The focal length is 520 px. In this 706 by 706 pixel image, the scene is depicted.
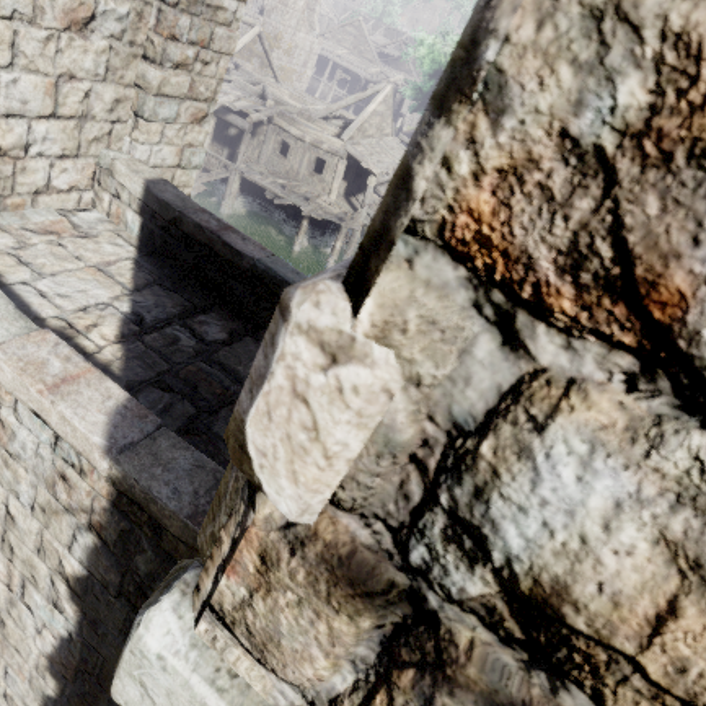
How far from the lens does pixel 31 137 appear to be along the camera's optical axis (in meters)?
5.64

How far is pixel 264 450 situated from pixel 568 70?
0.60 metres

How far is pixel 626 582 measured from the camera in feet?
2.04

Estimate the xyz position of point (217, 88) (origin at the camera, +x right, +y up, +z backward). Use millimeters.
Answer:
(-1953, 3783, -7244)

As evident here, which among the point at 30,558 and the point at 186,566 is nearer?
the point at 186,566

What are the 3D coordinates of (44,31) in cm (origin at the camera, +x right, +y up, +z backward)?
(-319, 332, -508)

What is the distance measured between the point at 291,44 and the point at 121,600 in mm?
47356

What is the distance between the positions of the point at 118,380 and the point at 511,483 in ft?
15.2

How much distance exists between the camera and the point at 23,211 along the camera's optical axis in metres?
6.07

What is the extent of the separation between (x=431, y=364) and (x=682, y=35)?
0.37 meters

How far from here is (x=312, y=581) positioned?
0.84m

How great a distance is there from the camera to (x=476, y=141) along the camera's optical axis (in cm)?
53

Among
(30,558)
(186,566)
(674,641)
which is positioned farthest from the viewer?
(30,558)

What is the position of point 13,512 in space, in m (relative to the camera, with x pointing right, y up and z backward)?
(-2.71, -1.27, -3.98)

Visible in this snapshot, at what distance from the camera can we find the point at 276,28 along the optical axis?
133 feet

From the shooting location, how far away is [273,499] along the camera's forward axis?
797 millimetres

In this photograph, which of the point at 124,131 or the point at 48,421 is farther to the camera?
the point at 124,131

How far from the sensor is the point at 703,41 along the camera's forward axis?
44 cm

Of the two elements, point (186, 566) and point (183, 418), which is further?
point (183, 418)

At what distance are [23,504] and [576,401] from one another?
4457 mm

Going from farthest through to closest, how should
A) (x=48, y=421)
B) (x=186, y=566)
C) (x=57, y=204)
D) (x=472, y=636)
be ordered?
(x=57, y=204) → (x=48, y=421) → (x=186, y=566) → (x=472, y=636)

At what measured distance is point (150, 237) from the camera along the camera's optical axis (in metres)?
6.65

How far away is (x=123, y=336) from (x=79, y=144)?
2.89 m
